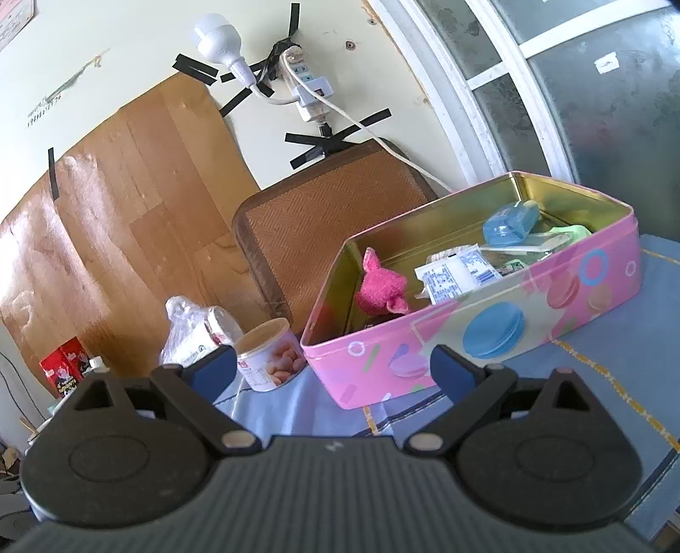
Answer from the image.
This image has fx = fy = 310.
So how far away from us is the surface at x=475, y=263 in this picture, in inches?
11 in or so.

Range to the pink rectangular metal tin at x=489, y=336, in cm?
I'd estimate 20 cm.

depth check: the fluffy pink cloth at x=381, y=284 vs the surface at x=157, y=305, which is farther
Farther: the surface at x=157, y=305

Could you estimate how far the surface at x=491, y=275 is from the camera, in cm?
26 cm or so.

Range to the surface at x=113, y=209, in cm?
Its depth is about 52 cm.

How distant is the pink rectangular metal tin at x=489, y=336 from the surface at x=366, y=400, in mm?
Roughly 111 mm in a straight line.

